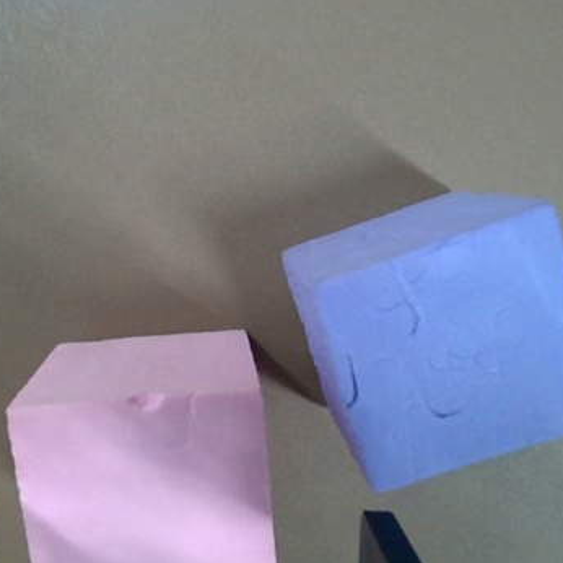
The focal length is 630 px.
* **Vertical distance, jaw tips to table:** 54 mm
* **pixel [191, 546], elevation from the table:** 63 mm
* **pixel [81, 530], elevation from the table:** 63 mm
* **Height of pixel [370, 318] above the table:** 60 mm
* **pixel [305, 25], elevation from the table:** 0 mm
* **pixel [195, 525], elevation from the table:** 63 mm
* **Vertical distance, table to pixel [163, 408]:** 61 mm
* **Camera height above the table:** 204 mm
